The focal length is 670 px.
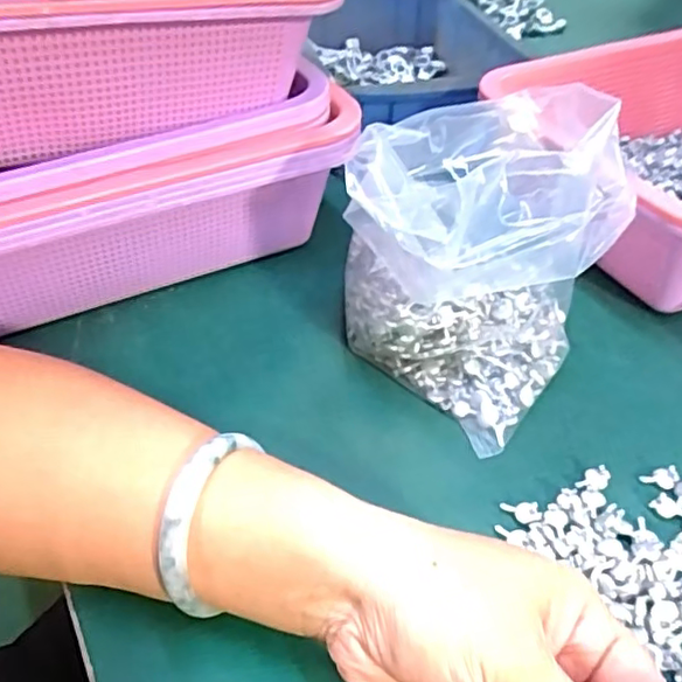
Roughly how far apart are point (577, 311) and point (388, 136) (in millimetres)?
164

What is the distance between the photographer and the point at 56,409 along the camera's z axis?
0.826 ft

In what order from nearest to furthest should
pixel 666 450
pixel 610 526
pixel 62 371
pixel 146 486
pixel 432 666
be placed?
pixel 432 666 → pixel 146 486 → pixel 62 371 → pixel 610 526 → pixel 666 450

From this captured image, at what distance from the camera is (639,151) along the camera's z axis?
1.764ft

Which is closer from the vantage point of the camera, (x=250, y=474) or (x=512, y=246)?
(x=250, y=474)

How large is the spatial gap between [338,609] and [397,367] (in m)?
0.181

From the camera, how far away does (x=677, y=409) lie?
1.191ft

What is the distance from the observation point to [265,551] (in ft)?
0.719

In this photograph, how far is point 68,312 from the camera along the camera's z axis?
0.394 m

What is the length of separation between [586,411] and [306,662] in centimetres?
20.0

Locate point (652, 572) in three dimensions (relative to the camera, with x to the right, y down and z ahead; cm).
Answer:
(12.9, 9.7, 28.2)

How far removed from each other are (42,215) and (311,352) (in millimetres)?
160

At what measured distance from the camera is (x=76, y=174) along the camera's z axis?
0.334 m

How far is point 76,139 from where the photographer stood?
1.099 feet

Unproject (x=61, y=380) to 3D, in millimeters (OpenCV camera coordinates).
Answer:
(-114, 16, 266)

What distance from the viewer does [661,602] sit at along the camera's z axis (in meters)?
0.273

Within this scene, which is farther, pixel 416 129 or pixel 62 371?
pixel 416 129

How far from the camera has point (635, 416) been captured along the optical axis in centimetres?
35.9

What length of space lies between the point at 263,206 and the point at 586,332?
206 mm

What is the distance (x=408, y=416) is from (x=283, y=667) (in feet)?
0.478

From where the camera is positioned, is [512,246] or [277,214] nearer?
[512,246]

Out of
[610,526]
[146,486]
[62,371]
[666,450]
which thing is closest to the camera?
[146,486]

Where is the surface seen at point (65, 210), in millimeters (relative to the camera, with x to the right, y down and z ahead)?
(-137, -65, 329)
